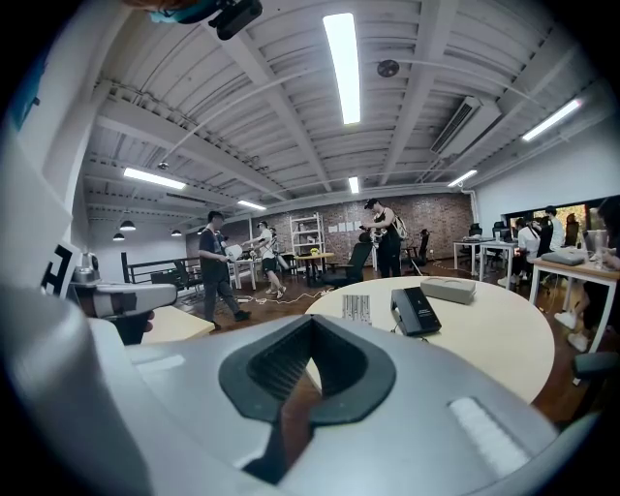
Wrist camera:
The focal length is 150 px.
Measured from the camera, the point at (309, 286) is 3.38 m away.
The point at (183, 307) lies at roughly 2.34 m from the camera.
The distance from the camera to the point at (297, 306) comes out to 2.34 m.
From the viewpoint of this photo, the point at (218, 288) is 1.74 m away.
From the point at (404, 205) to the point at (218, 288) it is 5.36 m.
The point at (290, 159) lies at roughly 2.98 m from the camera.
From the lens, the point at (339, 196) is about 4.79 m away.
